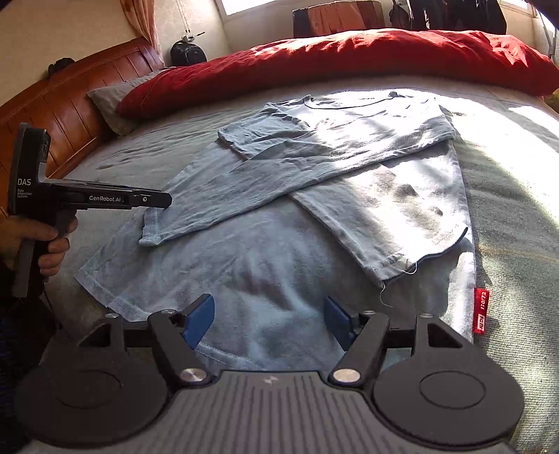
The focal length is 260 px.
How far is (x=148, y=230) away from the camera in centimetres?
27.1

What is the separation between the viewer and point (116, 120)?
1.065 meters

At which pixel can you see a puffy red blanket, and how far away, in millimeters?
(349,59), 575 millimeters

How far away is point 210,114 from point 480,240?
0.744 m

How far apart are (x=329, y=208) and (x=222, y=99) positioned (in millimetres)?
788

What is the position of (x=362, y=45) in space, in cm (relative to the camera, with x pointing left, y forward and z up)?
(-25.8, 54.3, 54.5)

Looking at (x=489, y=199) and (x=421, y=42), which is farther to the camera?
(x=421, y=42)

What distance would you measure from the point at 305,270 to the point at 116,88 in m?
1.521

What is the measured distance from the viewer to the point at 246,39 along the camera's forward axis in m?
2.049

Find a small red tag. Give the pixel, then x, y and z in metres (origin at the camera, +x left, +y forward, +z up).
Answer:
[480, 310], at (-0.127, 0.114, -0.042)

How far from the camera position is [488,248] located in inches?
5.61

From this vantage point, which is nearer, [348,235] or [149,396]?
[149,396]

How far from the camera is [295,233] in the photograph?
20.6 centimetres

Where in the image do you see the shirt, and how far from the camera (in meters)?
[265,251], 0.200 meters

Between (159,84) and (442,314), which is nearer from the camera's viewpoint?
(442,314)

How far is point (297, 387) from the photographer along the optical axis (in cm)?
5.3

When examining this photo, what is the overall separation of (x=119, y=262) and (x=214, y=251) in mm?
125

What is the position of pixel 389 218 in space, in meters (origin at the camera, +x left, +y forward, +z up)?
(-0.092, 0.185, 0.017)

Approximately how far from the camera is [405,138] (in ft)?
0.822

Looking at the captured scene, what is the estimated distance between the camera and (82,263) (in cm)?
28.0
